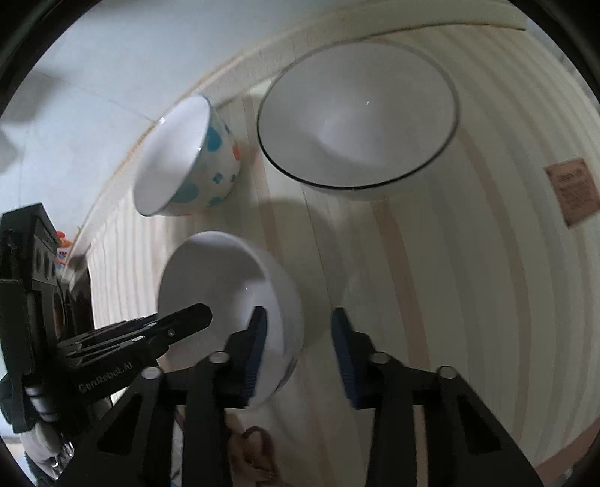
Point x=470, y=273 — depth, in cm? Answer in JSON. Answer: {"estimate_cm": 12.3}
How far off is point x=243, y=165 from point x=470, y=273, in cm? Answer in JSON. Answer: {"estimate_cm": 20.6}
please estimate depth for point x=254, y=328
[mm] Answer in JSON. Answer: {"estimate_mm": 97}
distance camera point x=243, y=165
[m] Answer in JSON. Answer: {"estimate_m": 0.202}
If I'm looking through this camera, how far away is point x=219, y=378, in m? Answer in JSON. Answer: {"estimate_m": 0.069}
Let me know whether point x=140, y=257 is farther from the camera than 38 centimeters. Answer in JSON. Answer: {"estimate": false}
